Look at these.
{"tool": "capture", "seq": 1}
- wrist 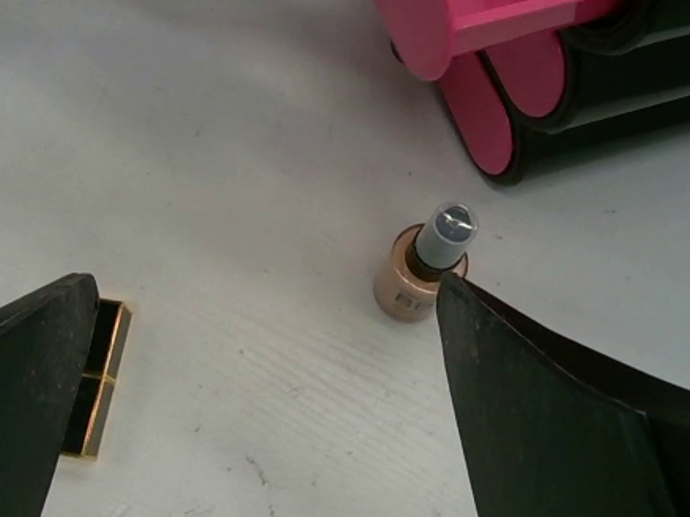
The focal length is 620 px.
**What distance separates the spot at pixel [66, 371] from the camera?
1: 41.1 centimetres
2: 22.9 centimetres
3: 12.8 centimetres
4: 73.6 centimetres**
3

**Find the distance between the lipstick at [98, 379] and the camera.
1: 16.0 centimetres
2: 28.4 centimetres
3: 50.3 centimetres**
2

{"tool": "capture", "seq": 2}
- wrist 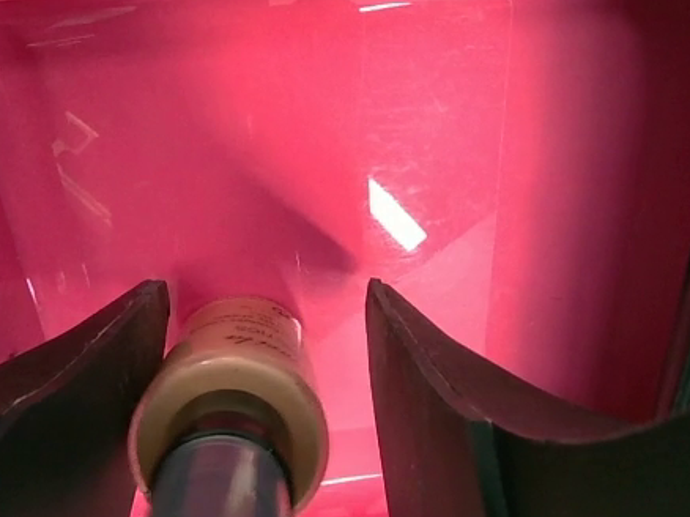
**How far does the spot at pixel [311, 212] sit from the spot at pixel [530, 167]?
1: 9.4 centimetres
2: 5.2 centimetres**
2

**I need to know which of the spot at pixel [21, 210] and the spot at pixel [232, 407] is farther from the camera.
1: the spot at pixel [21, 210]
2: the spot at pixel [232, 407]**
1

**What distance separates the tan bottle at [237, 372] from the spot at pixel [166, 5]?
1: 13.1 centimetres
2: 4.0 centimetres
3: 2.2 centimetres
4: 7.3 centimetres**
4

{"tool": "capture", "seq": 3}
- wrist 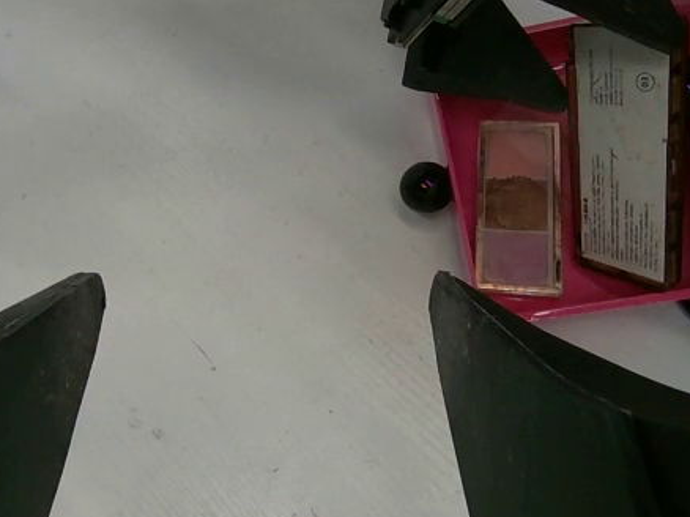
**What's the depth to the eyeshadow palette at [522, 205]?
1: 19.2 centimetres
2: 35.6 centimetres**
2

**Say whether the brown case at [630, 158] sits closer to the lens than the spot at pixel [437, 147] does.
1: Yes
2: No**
1

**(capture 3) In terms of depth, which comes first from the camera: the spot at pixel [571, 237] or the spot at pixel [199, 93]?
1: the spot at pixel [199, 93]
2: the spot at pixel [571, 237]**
2

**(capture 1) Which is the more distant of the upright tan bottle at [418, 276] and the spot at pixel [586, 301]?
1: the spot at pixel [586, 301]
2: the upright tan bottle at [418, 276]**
1

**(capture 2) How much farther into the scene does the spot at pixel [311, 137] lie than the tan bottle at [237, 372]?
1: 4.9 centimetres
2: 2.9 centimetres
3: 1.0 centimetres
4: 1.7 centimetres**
2

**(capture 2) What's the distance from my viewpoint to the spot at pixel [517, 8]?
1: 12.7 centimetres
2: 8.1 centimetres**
1

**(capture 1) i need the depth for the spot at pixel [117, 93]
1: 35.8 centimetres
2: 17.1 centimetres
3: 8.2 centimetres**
1

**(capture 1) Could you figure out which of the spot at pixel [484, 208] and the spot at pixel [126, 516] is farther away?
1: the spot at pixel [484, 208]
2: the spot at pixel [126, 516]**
1

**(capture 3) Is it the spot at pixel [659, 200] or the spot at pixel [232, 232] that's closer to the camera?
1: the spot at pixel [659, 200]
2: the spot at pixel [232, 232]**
1

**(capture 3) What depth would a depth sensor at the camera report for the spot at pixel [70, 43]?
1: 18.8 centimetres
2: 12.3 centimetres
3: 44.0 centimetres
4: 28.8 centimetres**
3

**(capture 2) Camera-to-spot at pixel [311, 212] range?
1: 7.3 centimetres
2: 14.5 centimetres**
2

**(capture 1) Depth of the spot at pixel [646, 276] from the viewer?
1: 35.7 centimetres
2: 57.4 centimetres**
1

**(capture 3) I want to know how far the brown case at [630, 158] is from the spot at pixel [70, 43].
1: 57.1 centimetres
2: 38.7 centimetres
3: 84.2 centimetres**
2

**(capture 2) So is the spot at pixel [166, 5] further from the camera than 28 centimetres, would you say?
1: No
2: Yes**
1

